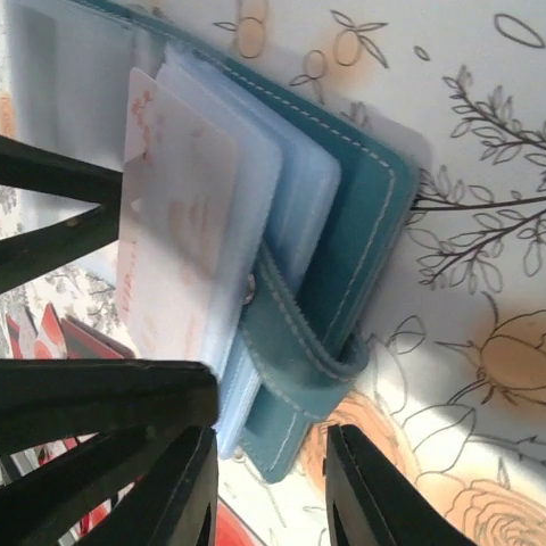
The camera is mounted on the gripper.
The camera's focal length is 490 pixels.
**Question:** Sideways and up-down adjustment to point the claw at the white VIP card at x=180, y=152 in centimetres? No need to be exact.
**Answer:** Shift it 2cm left and 5cm up.

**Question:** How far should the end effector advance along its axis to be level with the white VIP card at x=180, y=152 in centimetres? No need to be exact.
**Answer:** Roughly 5cm.

